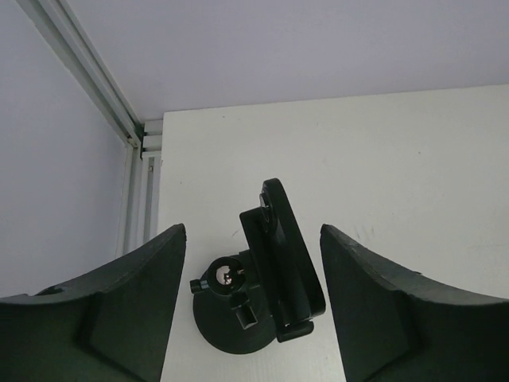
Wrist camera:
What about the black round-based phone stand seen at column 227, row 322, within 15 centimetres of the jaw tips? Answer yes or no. No
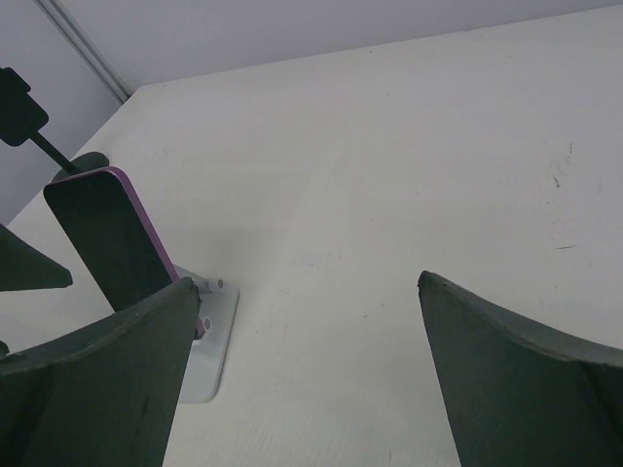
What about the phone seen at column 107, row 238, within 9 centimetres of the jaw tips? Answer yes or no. No
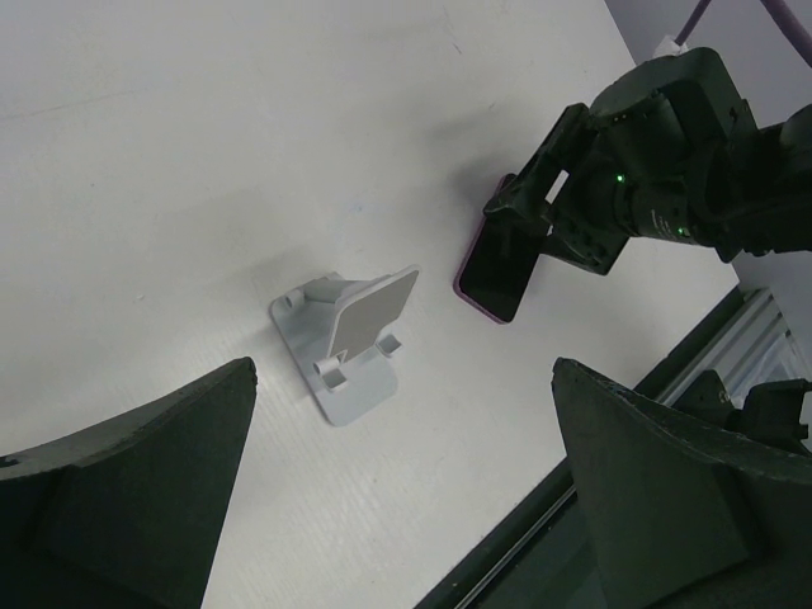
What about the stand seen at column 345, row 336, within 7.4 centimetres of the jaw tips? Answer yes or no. No
